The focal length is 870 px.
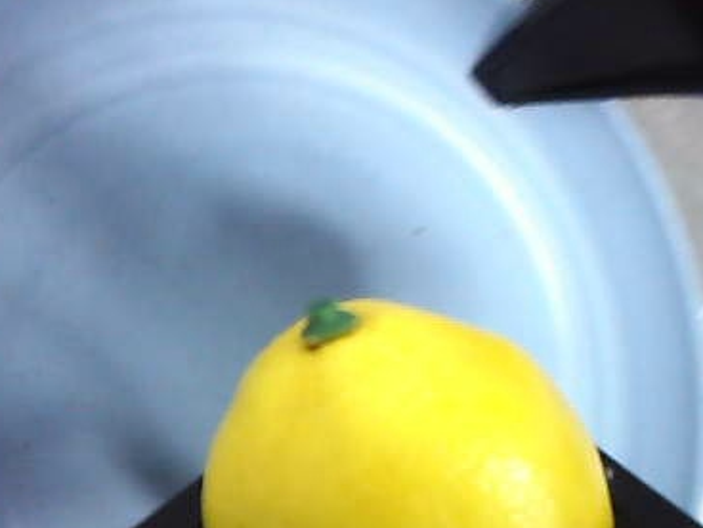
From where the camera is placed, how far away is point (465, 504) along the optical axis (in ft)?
0.295

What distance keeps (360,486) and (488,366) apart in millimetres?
22

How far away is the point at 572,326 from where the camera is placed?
0.774 ft

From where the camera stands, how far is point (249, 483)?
0.099 meters

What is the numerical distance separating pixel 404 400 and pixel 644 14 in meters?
0.110

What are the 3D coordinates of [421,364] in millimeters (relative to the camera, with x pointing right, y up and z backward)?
(8, -12, -100)

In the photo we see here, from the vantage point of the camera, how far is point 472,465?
92 mm

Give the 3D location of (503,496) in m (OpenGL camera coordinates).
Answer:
(0.016, -0.025, -0.091)

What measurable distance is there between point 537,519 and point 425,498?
0.013 meters

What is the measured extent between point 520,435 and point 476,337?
16mm

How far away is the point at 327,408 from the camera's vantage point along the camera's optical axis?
9.7 cm

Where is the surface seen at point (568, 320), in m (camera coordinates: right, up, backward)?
(0.060, -0.016, -0.235)

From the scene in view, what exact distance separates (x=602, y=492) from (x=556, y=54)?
11.0 centimetres

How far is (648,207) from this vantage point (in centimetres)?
25.2

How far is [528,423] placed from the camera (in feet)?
0.319

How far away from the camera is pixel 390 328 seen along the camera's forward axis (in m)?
0.105

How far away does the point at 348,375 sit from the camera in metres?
0.099

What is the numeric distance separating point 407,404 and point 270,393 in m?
0.017
